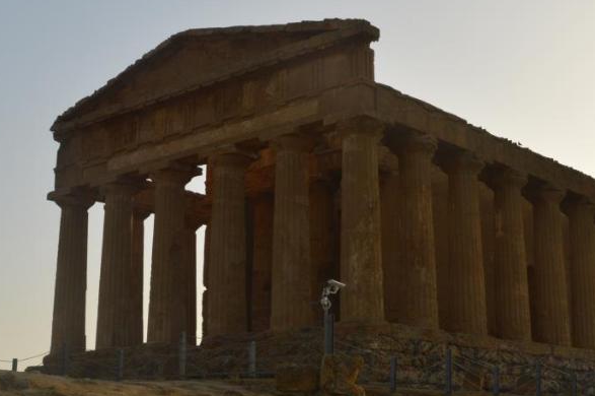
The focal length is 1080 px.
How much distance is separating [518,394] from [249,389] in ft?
23.2

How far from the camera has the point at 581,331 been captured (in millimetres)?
36913

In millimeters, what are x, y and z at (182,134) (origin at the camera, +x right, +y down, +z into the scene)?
(-3561, -1969, 33777)

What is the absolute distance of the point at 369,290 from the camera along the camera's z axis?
27795 millimetres

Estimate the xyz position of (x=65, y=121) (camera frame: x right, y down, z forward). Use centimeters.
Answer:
(-805, -265, 3780)

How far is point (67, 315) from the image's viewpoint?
35.7 metres

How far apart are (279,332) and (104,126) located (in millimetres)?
11800

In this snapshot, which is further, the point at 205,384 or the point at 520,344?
the point at 520,344

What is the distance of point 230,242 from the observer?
3169cm

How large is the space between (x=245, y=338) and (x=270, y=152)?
8283mm

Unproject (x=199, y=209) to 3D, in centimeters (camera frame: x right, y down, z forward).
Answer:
(-369, 45, 4066)

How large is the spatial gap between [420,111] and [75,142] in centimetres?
1306

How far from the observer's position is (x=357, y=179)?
28.8 meters

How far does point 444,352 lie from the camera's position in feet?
93.3

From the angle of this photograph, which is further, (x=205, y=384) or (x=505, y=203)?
(x=505, y=203)

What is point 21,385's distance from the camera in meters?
18.4

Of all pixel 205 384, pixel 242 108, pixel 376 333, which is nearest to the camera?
pixel 205 384

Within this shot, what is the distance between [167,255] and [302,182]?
511 cm

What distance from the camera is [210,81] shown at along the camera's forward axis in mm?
32719

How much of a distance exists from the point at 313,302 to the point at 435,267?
13.4ft

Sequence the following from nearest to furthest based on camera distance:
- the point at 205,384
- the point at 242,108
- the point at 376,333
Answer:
1. the point at 205,384
2. the point at 376,333
3. the point at 242,108

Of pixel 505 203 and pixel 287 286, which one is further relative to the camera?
pixel 505 203

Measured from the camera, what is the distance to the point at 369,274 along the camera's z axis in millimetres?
27963
